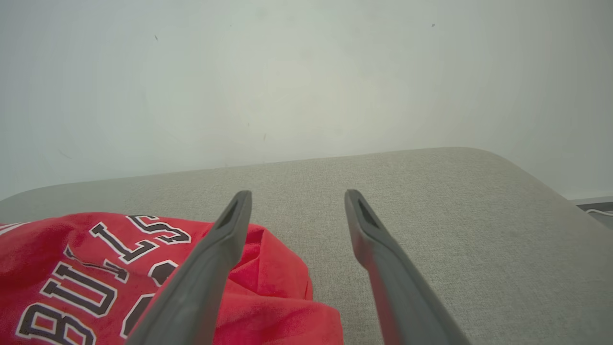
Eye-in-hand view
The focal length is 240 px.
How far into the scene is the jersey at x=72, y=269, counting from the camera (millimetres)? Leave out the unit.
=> 207
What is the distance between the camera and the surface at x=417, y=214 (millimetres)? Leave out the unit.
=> 269
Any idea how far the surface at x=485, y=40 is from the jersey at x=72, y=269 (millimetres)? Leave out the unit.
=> 719
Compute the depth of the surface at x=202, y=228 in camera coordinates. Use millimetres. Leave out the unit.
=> 238
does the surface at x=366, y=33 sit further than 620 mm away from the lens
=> no
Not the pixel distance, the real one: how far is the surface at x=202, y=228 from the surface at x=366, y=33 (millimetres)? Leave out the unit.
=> 458
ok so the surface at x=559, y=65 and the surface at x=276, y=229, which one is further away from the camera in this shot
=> surface at x=559, y=65
